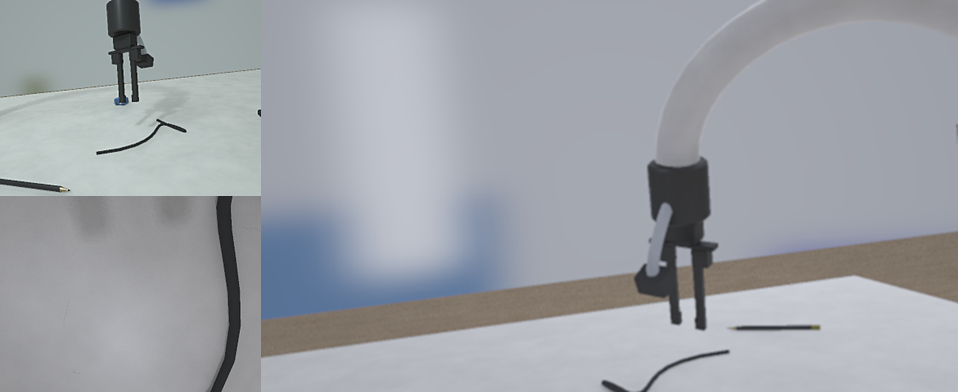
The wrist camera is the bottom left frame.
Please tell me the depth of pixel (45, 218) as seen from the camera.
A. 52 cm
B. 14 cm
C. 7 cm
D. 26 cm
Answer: B
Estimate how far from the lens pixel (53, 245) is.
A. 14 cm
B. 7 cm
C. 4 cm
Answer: A
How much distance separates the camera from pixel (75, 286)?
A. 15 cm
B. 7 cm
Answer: A
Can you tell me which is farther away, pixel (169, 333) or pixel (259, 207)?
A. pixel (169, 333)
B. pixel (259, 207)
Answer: A
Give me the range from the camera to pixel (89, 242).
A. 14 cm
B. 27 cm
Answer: A
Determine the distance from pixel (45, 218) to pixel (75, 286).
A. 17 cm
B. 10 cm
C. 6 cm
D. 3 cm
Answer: D
